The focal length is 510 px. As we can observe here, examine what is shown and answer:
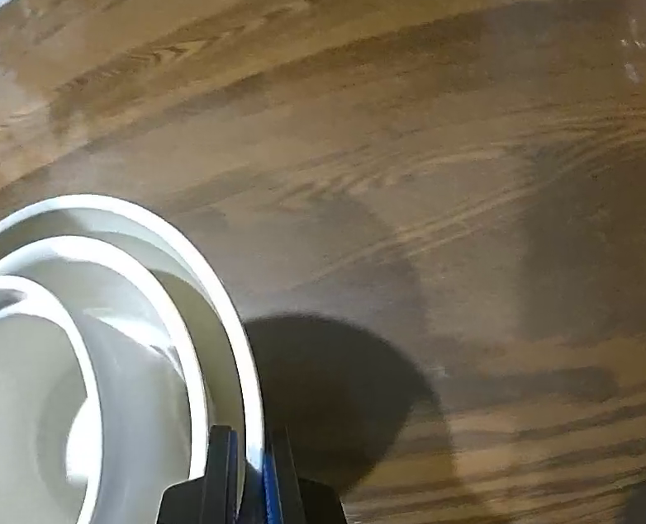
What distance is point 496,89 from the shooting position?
0.241m

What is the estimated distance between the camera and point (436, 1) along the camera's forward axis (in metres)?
0.278

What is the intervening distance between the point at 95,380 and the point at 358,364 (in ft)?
0.382

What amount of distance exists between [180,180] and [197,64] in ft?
0.302

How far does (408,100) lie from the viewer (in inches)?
9.85

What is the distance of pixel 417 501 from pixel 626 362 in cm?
9.9

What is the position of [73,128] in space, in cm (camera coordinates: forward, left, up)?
(31.1, 16.7, 9.6)

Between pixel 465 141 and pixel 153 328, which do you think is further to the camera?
pixel 465 141

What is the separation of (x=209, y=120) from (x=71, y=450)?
197 mm

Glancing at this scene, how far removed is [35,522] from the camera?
123 mm

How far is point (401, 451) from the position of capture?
7.18 inches

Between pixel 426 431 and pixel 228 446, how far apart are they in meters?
0.103

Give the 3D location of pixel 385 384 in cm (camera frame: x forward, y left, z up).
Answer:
(19.5, -2.5, -4.7)

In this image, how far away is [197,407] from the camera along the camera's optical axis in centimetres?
11.3

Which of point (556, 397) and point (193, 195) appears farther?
point (193, 195)

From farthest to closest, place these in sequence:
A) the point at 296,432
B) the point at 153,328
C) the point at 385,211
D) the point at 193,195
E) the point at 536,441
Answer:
the point at 193,195
the point at 385,211
the point at 296,432
the point at 536,441
the point at 153,328

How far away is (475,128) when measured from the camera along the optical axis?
23.4 centimetres

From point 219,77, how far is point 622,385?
0.267 m

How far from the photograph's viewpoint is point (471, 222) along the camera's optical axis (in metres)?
0.215

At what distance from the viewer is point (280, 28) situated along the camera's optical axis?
0.297 metres

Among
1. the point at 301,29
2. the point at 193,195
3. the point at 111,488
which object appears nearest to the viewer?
the point at 111,488

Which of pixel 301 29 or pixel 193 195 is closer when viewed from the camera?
pixel 193 195

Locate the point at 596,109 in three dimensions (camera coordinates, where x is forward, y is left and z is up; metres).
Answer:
(0.223, -0.140, 0.078)
